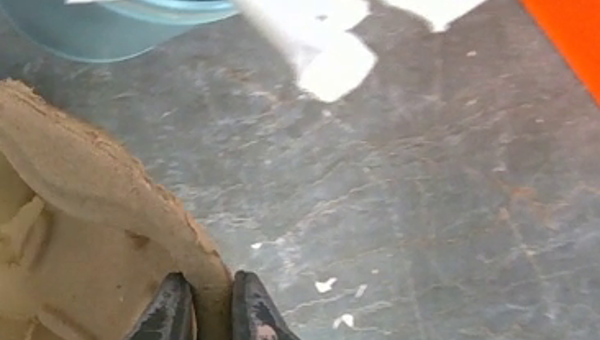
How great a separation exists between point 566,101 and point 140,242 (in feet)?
1.174

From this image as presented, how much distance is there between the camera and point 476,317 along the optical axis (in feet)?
1.408

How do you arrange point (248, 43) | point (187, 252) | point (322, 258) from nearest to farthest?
point (187, 252) < point (248, 43) < point (322, 258)

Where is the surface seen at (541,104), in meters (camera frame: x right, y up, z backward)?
(0.142, 0.038, -0.440)

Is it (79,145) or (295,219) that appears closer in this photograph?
(79,145)

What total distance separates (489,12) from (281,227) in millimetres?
173

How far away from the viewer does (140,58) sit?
33.4 centimetres

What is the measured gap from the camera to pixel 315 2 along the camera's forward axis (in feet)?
0.546

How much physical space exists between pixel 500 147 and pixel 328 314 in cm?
14.2

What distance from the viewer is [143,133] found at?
337 mm

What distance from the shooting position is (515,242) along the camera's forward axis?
1.438 ft

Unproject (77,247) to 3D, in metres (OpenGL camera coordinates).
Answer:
(-0.053, -0.019, -0.165)

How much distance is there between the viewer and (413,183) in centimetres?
40.4

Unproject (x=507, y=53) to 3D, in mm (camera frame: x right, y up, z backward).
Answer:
(118, 67, -426)

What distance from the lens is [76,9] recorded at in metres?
0.235

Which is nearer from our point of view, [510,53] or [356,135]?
[356,135]

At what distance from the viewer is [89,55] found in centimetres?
31.2

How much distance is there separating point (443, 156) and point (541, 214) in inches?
3.17

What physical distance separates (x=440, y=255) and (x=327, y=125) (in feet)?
0.342

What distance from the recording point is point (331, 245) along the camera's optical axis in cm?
38.4

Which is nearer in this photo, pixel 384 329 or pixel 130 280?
pixel 130 280

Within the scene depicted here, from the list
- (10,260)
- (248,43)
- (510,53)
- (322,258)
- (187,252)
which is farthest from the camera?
(510,53)

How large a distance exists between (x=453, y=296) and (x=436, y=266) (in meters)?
0.022
